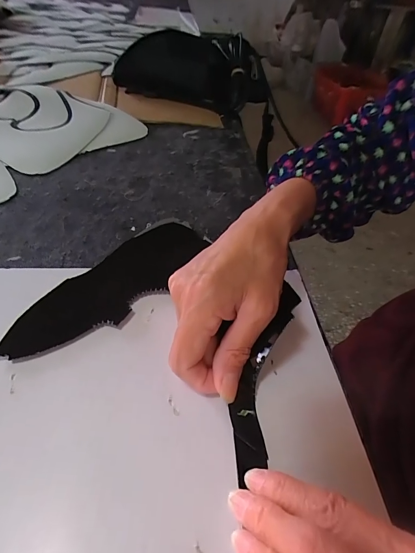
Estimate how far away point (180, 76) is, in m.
0.50
